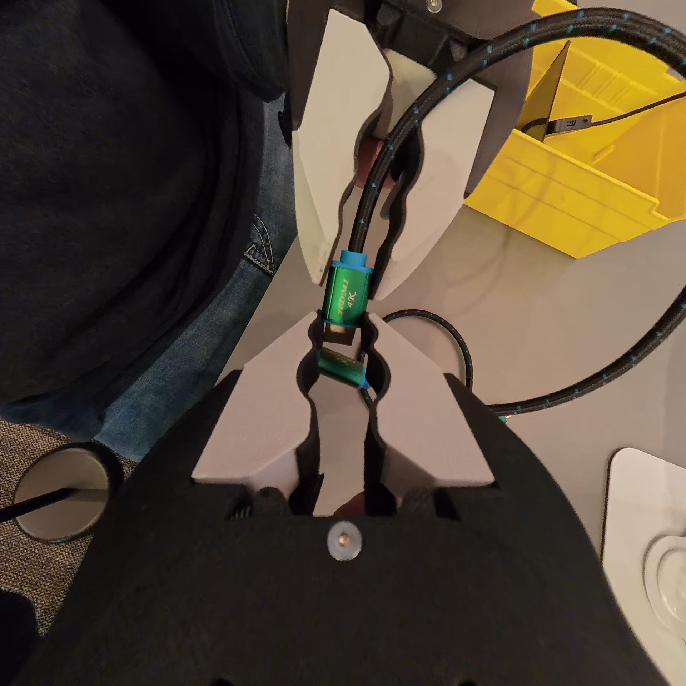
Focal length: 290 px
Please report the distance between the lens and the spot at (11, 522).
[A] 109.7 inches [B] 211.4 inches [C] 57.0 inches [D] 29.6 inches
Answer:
D
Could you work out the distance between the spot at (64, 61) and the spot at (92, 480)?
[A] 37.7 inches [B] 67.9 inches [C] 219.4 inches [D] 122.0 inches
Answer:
A
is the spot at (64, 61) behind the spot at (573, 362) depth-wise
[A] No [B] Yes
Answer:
A
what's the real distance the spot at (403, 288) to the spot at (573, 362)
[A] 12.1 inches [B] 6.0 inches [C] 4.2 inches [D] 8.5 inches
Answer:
D
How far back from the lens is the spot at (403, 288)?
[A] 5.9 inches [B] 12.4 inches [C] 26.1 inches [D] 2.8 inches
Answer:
B
